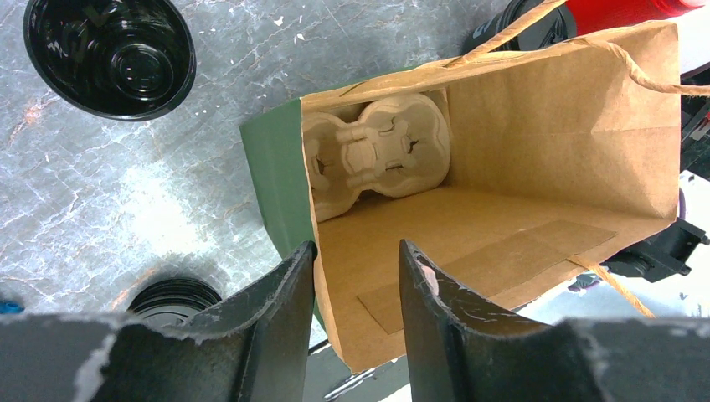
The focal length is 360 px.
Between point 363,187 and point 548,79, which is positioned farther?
point 363,187

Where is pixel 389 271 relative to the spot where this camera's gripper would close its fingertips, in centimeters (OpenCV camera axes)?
(1.9, 2.3, 6.8)

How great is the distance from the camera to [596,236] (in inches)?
8.12

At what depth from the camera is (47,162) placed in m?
0.31

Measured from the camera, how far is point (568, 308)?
0.59 metres

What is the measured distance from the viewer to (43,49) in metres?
0.22

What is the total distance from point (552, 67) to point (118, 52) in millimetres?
335

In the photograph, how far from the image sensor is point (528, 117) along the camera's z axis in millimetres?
282

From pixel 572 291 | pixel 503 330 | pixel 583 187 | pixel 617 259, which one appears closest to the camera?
pixel 503 330

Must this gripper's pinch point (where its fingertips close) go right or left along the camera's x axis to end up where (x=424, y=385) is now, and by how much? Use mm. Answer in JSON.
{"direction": "right", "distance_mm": 17}

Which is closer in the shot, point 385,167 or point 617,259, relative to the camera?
point 385,167

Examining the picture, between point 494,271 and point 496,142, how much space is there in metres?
0.17

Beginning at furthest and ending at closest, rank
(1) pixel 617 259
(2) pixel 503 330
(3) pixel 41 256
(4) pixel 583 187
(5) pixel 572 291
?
(5) pixel 572 291 > (1) pixel 617 259 > (3) pixel 41 256 > (4) pixel 583 187 > (2) pixel 503 330

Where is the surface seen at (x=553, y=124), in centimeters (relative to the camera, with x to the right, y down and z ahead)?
(14.1, -5.7, 26.3)

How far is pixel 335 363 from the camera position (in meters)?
0.45

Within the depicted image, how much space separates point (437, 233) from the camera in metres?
0.27

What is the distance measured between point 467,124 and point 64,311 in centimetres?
42.2

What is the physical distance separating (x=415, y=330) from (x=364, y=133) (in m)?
0.30

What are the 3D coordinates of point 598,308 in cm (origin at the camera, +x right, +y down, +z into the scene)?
(41.4, 18.5, 62.5)

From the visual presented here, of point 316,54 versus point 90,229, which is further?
point 316,54

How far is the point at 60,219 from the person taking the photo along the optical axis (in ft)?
1.05

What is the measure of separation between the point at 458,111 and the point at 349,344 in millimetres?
286

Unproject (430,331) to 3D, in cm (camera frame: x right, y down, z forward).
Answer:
(1.5, 2.8, 7.8)

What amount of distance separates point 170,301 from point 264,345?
28.4 centimetres

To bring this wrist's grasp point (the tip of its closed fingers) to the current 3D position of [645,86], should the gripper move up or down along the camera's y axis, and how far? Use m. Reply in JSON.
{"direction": "up", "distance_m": 0.083}

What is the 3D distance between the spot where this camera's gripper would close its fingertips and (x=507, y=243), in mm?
117

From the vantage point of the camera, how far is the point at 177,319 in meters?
0.31
